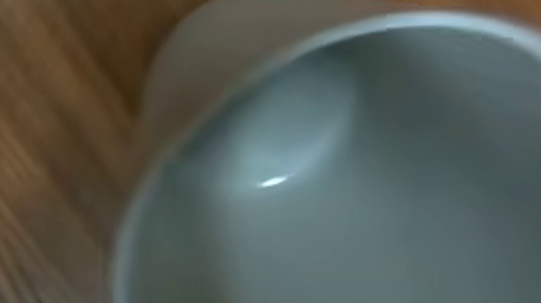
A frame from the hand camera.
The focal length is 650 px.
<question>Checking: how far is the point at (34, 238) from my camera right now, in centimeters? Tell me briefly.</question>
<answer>The estimated depth of the point at (34, 238) from the camera is 17.2 centimeters.</answer>
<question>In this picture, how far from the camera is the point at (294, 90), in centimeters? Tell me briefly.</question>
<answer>Seen from the camera, the point at (294, 90) lies at a depth of 16.9 centimeters.</answer>
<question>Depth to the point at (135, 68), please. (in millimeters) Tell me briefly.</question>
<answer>The point at (135, 68) is at a depth of 161 millimeters.</answer>
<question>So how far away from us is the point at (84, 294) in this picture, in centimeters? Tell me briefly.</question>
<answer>The depth of the point at (84, 294) is 18.3 centimeters.</answer>
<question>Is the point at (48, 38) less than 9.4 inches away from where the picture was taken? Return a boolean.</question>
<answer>true</answer>
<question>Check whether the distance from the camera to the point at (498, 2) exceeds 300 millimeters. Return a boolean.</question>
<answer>false</answer>
